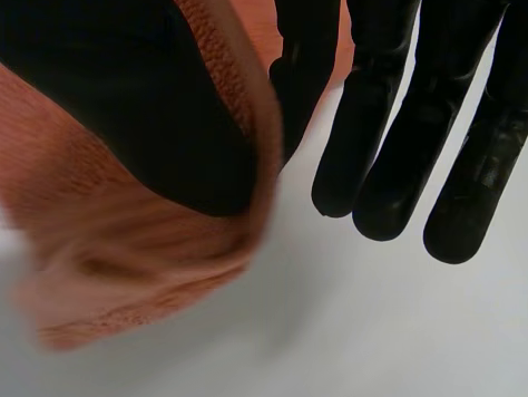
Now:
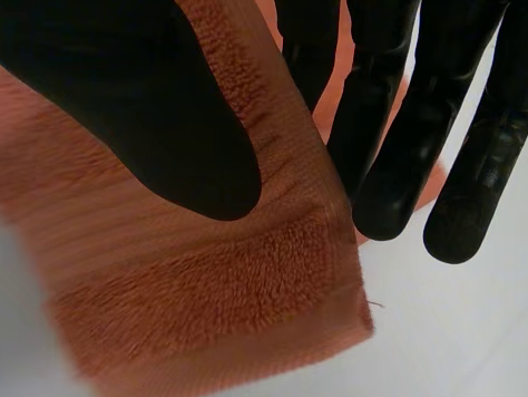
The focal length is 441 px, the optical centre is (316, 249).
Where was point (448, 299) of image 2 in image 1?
[464, 345]
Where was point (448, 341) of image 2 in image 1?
[467, 389]
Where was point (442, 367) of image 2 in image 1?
out of view
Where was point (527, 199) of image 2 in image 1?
out of view
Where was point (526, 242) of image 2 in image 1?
out of view
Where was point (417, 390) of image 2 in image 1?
out of view
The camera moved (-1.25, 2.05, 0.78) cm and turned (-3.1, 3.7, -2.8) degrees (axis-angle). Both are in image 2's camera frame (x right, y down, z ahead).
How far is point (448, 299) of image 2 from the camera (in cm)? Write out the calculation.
Match in image 1: (464, 345)
Lens distortion: small
Corrected for the turn = (464, 345) rotated by (3.1, -3.7, 2.8) degrees = (427, 325)
Parallax in y = 325 - 299 = 26 px
Pixels from centre = 325 - 249 = 76 px
Depth = (focal length * move down - pixels from centre * move ahead) / parallax = (441 * 2.05 - 76 * 0.78) / 26 = (904.05 - 59.28) / 26 = 844.77 / 26 = 32.5 cm
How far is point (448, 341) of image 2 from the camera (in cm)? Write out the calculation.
Match in image 1: (467, 389)
Lens distortion: small
Corrected for the turn = (467, 389) rotated by (3.1, -3.7, 2.8) degrees = (428, 367)
Parallax in y = 367 - 341 = 26 px
Pixels from centre = 367 - 249 = 118 px
Depth = (focal length * move down - pixels from centre * move ahead) / parallax = (441 * 2.05 - 118 * 0.78) / 26 = (904.05 - 92.04) / 26 = 812.01 / 26 = 31.2 cm
